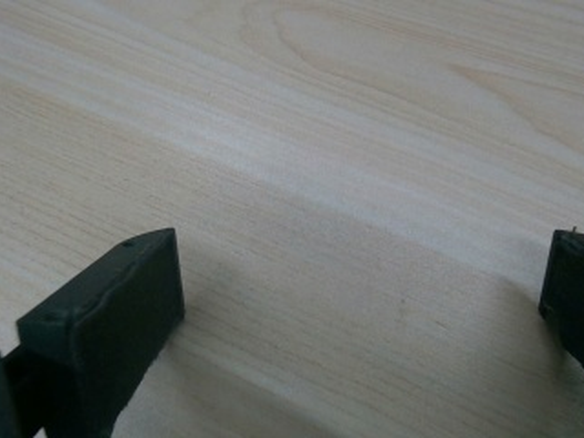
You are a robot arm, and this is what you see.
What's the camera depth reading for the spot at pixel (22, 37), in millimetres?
roughly 155 mm
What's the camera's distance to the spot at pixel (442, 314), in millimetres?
roughly 96 mm
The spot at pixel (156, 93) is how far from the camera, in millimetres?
roughly 137 mm
